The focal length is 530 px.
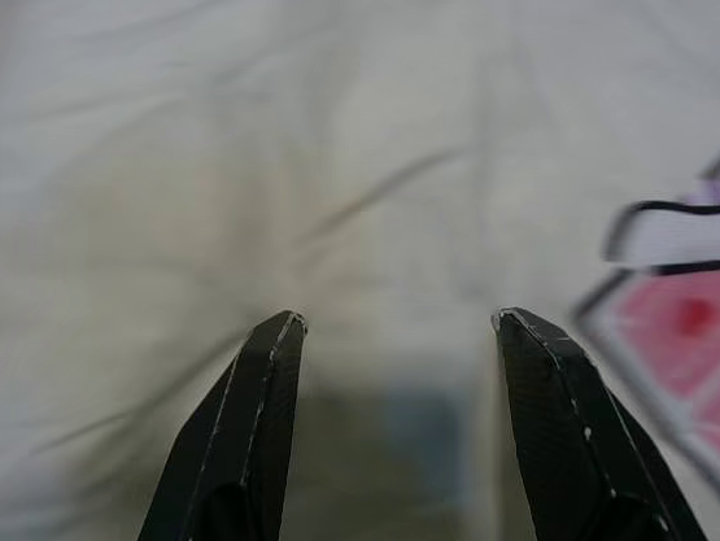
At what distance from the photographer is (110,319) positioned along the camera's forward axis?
10.2 cm

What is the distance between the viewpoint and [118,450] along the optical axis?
0.096m

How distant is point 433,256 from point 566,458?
0.170ft

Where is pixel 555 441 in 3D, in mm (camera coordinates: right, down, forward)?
(30, 26, 80)

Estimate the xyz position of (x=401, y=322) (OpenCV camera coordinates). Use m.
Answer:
(0.009, 0.011, 0.111)

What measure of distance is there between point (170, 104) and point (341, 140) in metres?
0.040

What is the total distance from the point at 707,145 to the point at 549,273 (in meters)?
0.054

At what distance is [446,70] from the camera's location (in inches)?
5.26

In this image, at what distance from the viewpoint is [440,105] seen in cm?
12.9

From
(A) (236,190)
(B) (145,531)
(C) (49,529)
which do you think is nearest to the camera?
(B) (145,531)

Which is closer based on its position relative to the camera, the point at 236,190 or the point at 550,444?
the point at 550,444

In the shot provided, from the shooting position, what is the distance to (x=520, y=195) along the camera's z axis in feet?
0.399

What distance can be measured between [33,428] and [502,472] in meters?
0.089

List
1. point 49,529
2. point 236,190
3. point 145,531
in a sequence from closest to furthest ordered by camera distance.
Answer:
point 145,531 < point 49,529 < point 236,190

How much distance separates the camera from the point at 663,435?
0.105 meters

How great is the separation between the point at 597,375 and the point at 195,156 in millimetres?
92

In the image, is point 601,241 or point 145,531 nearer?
point 145,531

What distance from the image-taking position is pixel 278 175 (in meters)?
0.118

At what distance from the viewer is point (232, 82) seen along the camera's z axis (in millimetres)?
126

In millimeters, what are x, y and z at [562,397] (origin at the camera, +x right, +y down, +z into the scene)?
(31, 19, 79)

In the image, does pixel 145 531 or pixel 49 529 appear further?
pixel 49 529

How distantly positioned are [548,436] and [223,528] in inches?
1.96

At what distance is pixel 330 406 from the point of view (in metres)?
0.105
